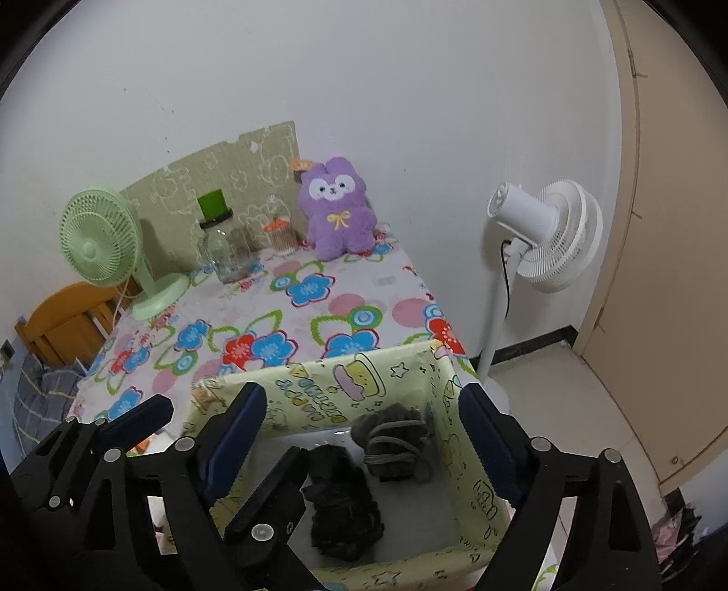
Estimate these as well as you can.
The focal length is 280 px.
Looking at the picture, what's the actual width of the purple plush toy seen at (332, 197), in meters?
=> 0.120 m
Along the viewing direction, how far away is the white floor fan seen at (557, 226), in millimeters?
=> 484 mm
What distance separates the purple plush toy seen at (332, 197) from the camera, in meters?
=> 0.497 m
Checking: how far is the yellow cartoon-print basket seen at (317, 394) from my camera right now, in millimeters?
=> 206 mm
